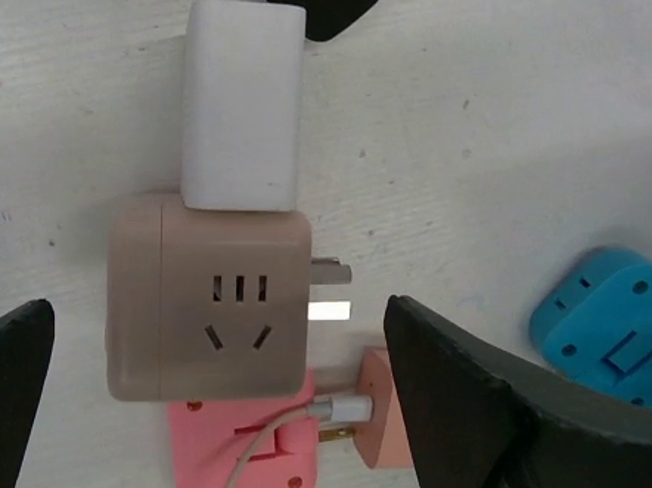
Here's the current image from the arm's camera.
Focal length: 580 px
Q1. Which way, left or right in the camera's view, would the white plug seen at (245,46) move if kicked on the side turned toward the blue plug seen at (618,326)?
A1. left

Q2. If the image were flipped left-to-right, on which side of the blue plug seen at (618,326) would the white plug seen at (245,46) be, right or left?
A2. right

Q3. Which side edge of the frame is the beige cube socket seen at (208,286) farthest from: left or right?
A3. right

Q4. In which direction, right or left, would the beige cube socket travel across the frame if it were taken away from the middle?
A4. left

